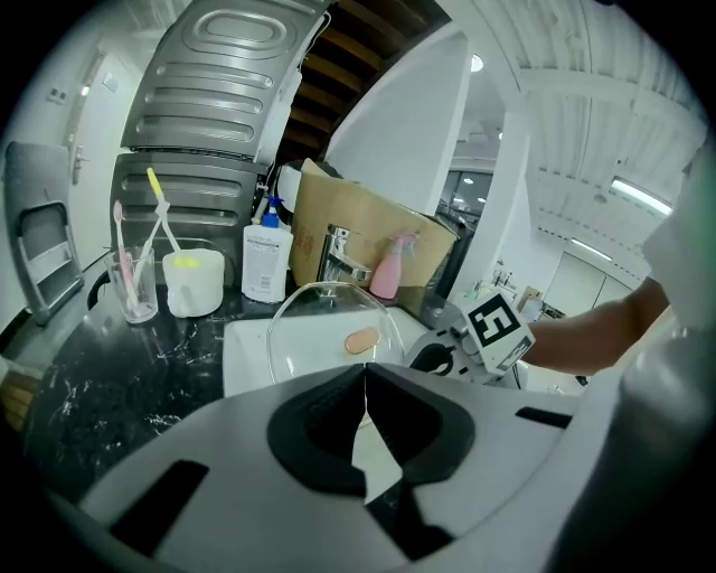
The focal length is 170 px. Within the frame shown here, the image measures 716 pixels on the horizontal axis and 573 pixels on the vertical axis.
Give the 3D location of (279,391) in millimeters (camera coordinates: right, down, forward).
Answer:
(-35, 47, 62)

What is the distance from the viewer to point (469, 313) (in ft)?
0.67

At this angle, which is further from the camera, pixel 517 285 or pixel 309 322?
pixel 517 285

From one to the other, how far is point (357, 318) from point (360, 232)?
22.6 cm

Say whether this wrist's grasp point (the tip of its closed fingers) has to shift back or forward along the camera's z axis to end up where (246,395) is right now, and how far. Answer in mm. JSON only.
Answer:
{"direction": "back", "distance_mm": 54}

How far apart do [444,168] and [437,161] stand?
5.5 centimetres

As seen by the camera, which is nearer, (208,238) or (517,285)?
(208,238)

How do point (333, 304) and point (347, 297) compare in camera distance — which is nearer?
point (333, 304)

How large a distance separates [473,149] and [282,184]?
5.69 m

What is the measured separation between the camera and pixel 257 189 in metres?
0.50

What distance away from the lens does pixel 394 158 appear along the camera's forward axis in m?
1.03

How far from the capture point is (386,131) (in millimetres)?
1078

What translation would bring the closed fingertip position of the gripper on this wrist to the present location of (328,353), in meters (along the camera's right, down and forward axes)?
(-0.068, 0.076, 0.186)

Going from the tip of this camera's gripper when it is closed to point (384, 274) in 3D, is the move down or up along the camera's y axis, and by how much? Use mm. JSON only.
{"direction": "up", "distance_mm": 79}

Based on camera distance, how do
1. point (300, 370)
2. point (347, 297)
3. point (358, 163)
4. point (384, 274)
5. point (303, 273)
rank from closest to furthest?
point (300, 370)
point (347, 297)
point (384, 274)
point (303, 273)
point (358, 163)

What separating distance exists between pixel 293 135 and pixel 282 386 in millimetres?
2403

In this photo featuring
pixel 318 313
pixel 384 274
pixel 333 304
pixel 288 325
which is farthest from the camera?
pixel 384 274

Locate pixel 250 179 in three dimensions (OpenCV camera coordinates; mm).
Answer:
(-351, -330, 432)

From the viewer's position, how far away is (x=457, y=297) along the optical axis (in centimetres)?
104.6

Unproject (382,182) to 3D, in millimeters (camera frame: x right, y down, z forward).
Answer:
(156, -734, 1128)

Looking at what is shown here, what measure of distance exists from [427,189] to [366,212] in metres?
0.67

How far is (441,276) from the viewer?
152.7 centimetres

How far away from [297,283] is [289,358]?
1.443 ft

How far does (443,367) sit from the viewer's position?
0.738ft

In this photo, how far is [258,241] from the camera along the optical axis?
269mm

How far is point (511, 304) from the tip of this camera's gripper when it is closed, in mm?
179

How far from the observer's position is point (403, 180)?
0.98 m
